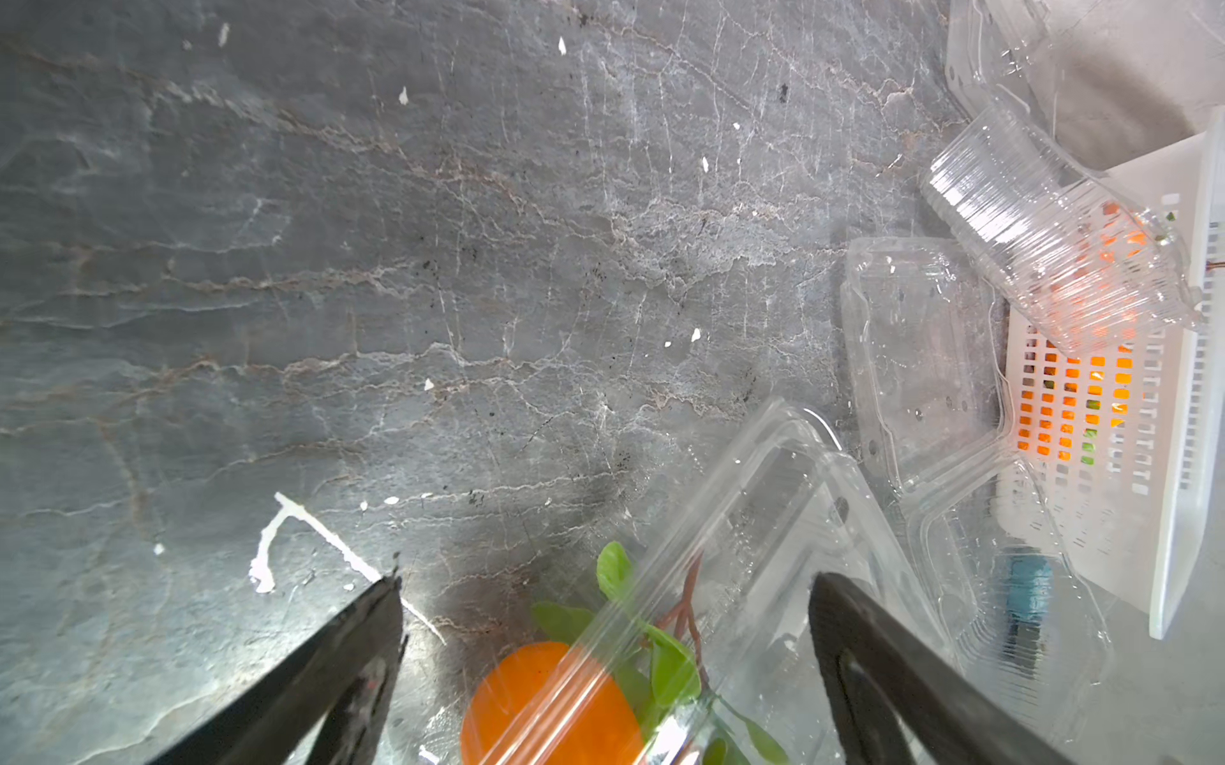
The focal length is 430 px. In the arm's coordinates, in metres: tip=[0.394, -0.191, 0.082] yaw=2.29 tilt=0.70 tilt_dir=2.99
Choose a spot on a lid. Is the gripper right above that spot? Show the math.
Lid: pixel (772, 530)
Spot straight below the gripper: (509, 513)
Gap right in the picture ~ 0.144 m
Gap up in the picture ~ -0.037 m
Picture right, in the arm's axes = (cos(yaw), sin(yaw)) = (cos(2.29), sin(2.29)) = (-0.659, 0.752)
Picture up, in the arm's axes = (-sin(yaw), cos(yaw)) = (-0.752, -0.659)
Move = gap right * picture right + gap up * picture up = 0.144 * (-0.659, 0.752) + (-0.037) * (-0.752, -0.659) = (-0.067, 0.133) m
New position = tip + move = (0.394, -0.191) + (-0.067, 0.133) = (0.327, -0.058) m
Length of the move = sqrt((-0.067)**2 + 0.133**2) = 0.149 m
Lined up (within 0.02 m)? 0.149 >= 0.02, so no
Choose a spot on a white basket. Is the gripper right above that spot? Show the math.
White basket: pixel (1116, 412)
Spot straight below the gripper: (509, 513)
Gap right in the picture ~ 0.428 m
Gap up in the picture ~ 0.009 m
Picture right, in the arm's axes = (cos(yaw), sin(yaw)) = (cos(2.29), sin(2.29)) = (-0.659, 0.752)
Picture up, in the arm's axes = (-sin(yaw), cos(yaw)) = (-0.752, -0.659)
Move = gap right * picture right + gap up * picture up = 0.428 * (-0.659, 0.752) + 0.009 * (-0.752, -0.659) = (-0.289, 0.316) m
New position = tip + move = (0.394, -0.191) + (-0.289, 0.316) = (0.105, 0.125) m
Length of the move = sqrt((-0.289)**2 + 0.316**2) = 0.428 m
Lined up (within 0.02 m)? 0.428 >= 0.02, so no
